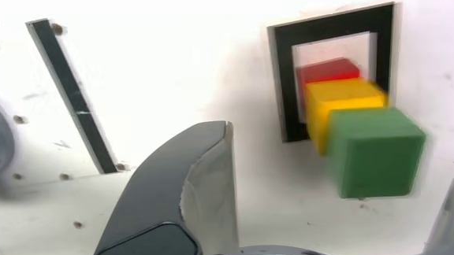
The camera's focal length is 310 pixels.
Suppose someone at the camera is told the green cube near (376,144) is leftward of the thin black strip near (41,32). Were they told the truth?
No
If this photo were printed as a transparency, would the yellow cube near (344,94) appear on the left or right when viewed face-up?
Right
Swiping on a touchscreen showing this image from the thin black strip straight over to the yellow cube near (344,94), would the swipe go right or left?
Right
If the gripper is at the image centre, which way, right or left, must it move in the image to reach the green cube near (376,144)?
Right
